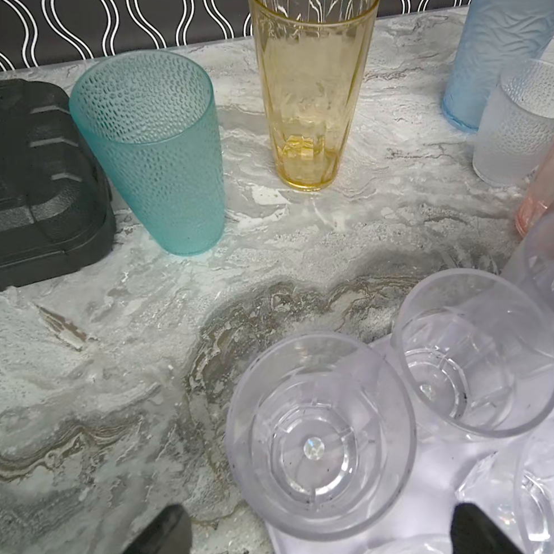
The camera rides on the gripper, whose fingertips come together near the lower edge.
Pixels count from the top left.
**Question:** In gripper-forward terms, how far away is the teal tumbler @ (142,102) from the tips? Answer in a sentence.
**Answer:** Projected onto the approach axis, the distance from the fingertips to the teal tumbler @ (142,102) comes to 21.8 centimeters.

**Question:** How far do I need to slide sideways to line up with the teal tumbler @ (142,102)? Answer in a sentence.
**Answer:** For the fingers to line up with the teal tumbler @ (142,102), the hand should shift 11.9 centimeters left.

